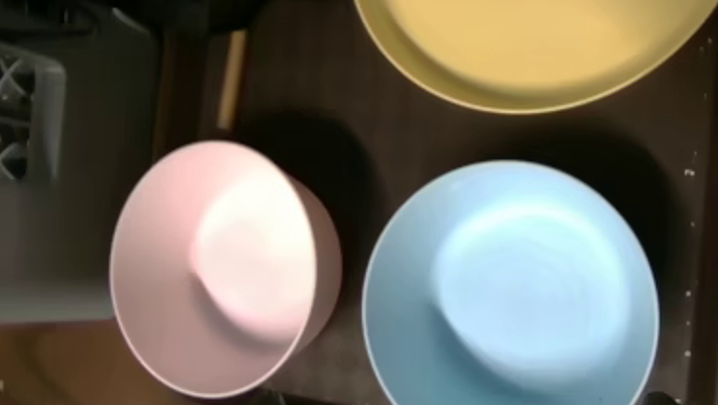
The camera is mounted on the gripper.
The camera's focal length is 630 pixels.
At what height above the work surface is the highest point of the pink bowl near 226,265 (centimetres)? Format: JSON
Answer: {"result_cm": 4.6}
